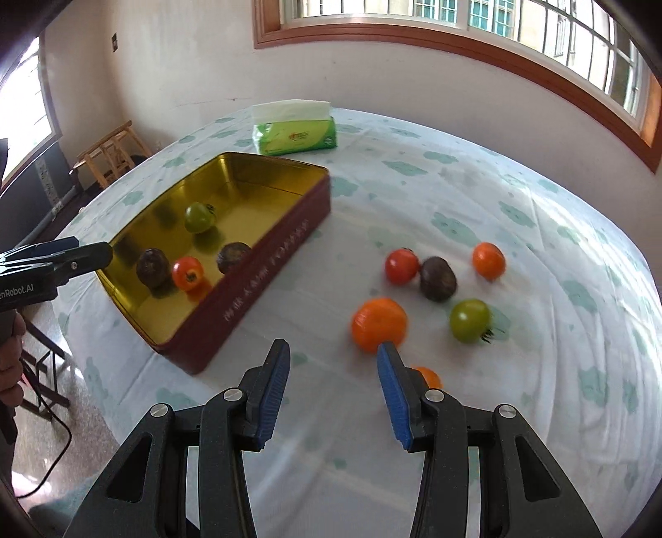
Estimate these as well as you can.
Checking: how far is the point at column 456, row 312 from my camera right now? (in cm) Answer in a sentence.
The distance from the camera to the point at column 456, row 312 comes out to 17.8 centimetres.

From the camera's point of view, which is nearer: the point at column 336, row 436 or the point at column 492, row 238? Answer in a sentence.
Checking the point at column 336, row 436 against the point at column 492, row 238, the one with less depth is the point at column 336, row 436.

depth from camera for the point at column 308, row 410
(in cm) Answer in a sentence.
The camera depth at the point at column 308, row 410 is 15.9 centimetres.

